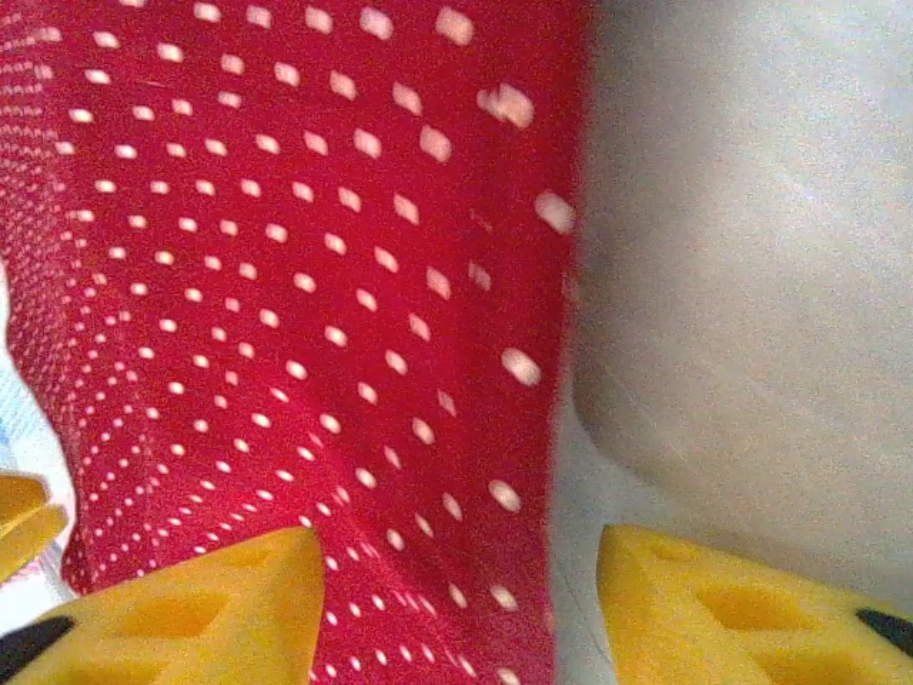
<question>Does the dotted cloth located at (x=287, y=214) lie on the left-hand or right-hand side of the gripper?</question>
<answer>It's left for the dotted cloth located at (x=287, y=214).</answer>
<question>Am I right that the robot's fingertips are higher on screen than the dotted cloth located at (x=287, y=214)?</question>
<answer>No.</answer>
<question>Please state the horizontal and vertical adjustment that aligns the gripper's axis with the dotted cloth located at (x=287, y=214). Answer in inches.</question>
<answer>To center the dotted cloth located at (x=287, y=214) on the tool axis, the gripper moves 1.4 in left and 1.8 in up.</answer>
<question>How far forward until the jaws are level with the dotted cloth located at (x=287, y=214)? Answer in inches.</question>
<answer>The dotted cloth located at (x=287, y=214) is 2.0 in ahead.</answer>
